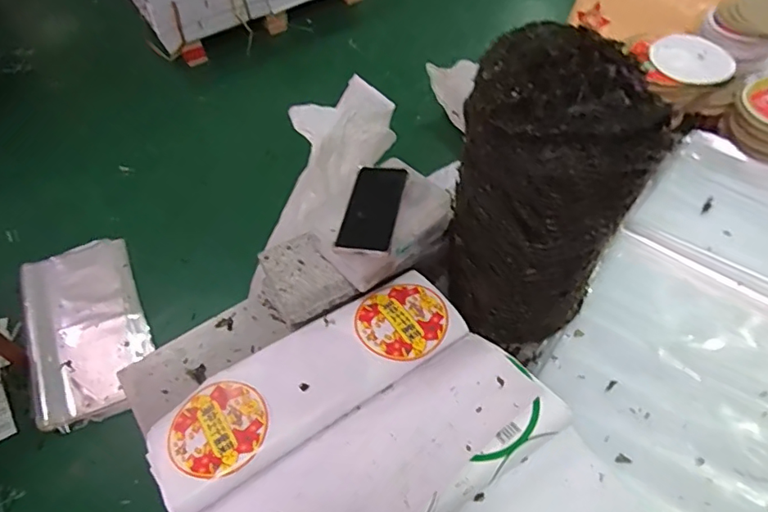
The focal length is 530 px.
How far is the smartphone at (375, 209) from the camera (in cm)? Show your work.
Edge pixels: (381, 167), (360, 251)
Actual size parallel to the image plane ≈ 12.1 cm
Apparent size = √((381 − 360)² + (251 − 167)²) = 87 px
Distance from the camera = focal length × actual size / apparent size = 530 × 12.1 / 87 = 73.7 cm
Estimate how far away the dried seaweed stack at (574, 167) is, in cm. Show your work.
Edge pixels: (622, 46), (466, 323)
Actual size parallel to the image plane ≈ 39.0 cm
Apparent size = √((622 − 466)² + (323 − 46)²) = 318 px
Distance from the camera = focal length × actual size / apparent size = 530 × 39.0 / 318 = 65.0 cm
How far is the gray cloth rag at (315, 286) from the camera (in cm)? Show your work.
Edge pixels: (278, 244), (326, 313)
Actual size parallel to the image plane ≈ 12.9 cm
Apparent size = √((326 − 278)² + (313 − 244)²) = 84 px
Distance from the camera = focal length × actual size / apparent size = 530 × 12.9 / 84 = 81.4 cm
